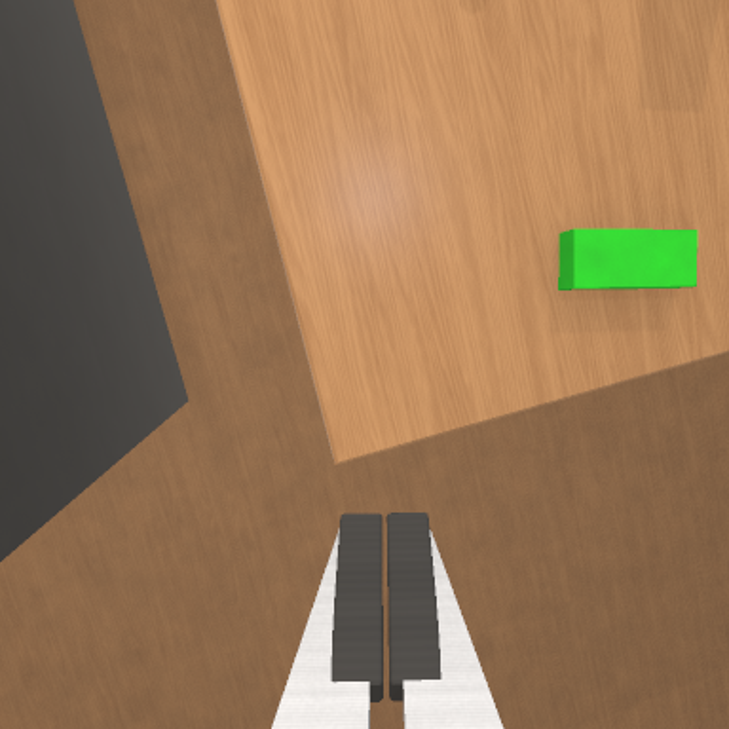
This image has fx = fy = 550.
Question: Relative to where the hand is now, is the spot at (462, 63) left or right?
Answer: The side of the gripper that the spot at (462, 63) is on is the right.

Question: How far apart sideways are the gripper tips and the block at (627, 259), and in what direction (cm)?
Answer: The lateral move that lines the hand up with the block at (627, 259) is 14.9 cm to the right.

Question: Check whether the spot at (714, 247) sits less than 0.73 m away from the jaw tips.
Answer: Yes.

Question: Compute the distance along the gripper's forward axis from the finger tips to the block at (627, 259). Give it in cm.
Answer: Only counting the approach direction, the block at (627, 259) is forward of the fingertip plane by 22.0 cm.

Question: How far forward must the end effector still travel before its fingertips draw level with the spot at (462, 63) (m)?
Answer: The fingertips would draw level with the spot at (462, 63) after a forward move of 0.276 m.

